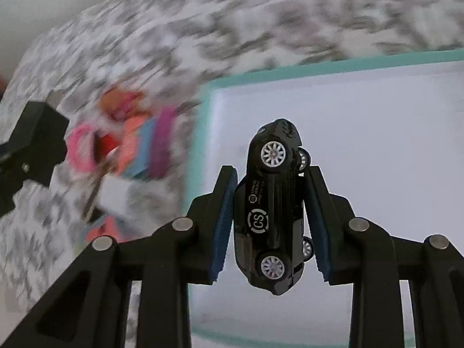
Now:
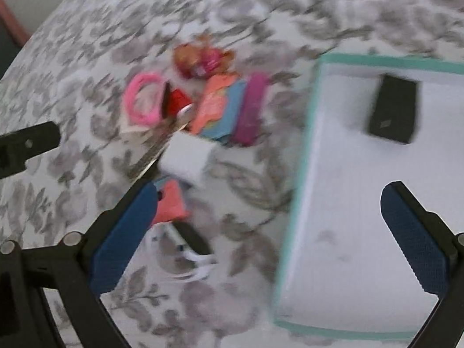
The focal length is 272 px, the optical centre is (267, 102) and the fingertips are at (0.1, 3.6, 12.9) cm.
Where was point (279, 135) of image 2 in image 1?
[185, 164]
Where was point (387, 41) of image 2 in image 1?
[285, 46]
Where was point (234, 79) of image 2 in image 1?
[144, 118]
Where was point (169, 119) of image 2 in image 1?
[103, 162]
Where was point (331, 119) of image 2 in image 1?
[225, 141]
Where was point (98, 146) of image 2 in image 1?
[64, 191]
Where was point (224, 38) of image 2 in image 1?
[142, 76]
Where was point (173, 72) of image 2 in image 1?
[104, 118]
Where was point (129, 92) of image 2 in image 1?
[71, 144]
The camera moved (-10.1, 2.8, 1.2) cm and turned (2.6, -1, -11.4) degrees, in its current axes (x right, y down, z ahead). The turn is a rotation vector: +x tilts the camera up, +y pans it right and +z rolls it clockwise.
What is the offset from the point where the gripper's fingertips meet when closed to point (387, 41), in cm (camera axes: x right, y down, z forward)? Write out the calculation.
Same point in image 1: (285, 46)
Lens distortion: too large to triangulate
Estimated depth ~ 28.2 cm
Right of the camera ~ 13.7 cm
Down from the camera ~ -7.0 cm
From the fingertips = (right, down, depth) - fingertips = (13.7, -7.0, 28.2) - (0.1, 3.6, 12.9) = (13.6, -10.6, 15.3) cm
Between the fingers? no
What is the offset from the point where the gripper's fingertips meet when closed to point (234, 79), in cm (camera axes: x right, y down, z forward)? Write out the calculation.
Same point in image 1: (144, 118)
Lens distortion: too large to triangulate
Estimated depth ~ 26.8 cm
Right of the camera = (x - centre x) * depth / focal length = (234 - 267) * 26.8 / 272 = -3.3 cm
Down from the camera = (y - centre y) * depth / focal length = (79 - 102) * 26.8 / 272 = -2.3 cm
From the fingertips = (right, down, depth) - fingertips = (-3.3, -2.3, 26.8) - (0.1, 3.6, 12.9) = (-3.4, -5.9, 13.9) cm
Between the fingers? no
